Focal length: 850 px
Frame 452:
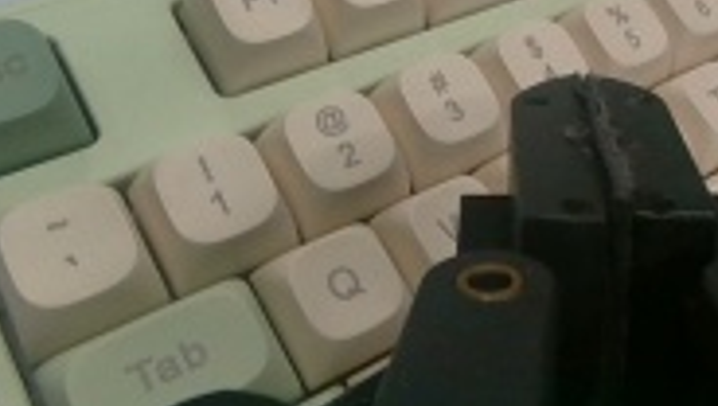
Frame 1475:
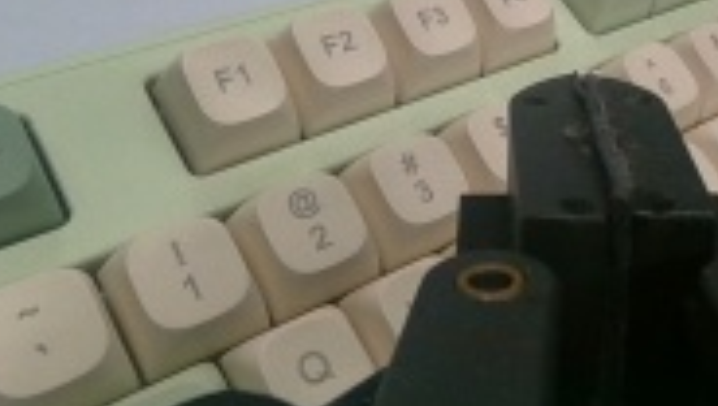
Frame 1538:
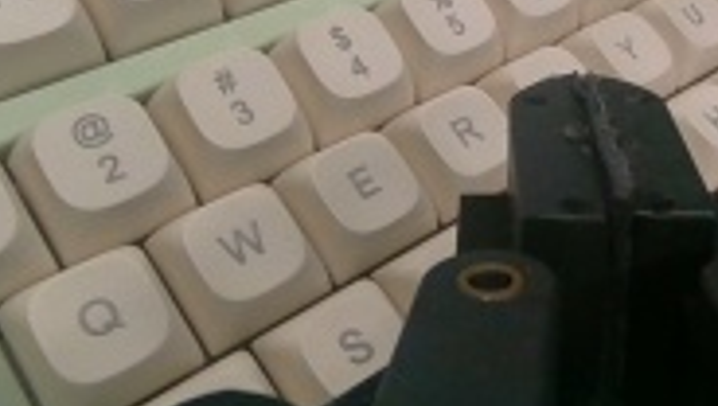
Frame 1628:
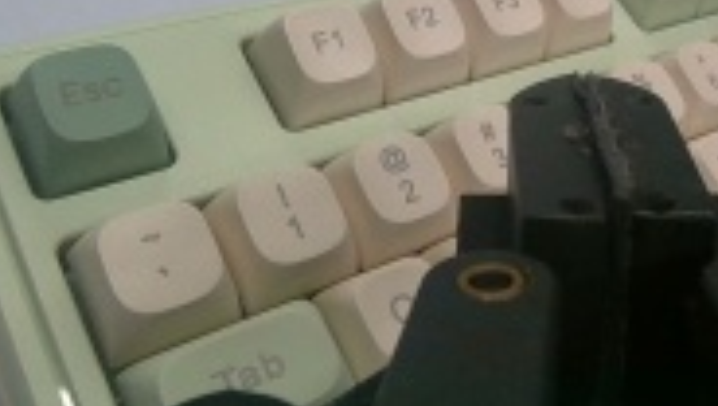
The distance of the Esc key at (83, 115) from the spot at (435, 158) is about 5.2 cm.
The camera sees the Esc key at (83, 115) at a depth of 12.4 cm.
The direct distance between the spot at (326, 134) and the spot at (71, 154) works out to 3.9 cm.
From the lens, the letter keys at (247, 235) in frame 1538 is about 11.3 cm away.
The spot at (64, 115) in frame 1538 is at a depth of 11.4 cm.
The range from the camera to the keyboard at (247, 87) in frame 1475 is 13.5 cm.
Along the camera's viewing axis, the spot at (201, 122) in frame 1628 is 13.9 cm out.
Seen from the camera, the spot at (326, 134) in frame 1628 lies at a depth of 14.3 cm.
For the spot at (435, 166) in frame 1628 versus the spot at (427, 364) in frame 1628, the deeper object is the spot at (435, 166) in frame 1628.
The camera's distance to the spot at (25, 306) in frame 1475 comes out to 11.3 cm.
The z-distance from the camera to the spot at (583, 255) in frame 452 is 7.6 cm.
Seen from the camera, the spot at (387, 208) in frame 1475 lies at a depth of 13.1 cm.
